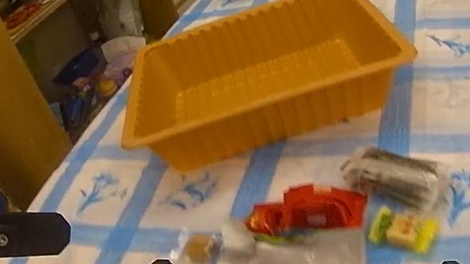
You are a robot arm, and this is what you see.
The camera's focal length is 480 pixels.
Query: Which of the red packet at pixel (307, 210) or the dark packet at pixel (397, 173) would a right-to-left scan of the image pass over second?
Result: The red packet.
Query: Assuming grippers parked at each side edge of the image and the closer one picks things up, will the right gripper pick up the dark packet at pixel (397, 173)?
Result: Yes.
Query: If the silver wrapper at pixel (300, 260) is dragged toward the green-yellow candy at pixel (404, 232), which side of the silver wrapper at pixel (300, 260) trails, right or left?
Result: Left.
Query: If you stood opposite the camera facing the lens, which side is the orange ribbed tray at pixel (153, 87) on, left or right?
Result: Right.
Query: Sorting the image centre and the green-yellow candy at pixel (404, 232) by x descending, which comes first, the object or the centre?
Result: The object.
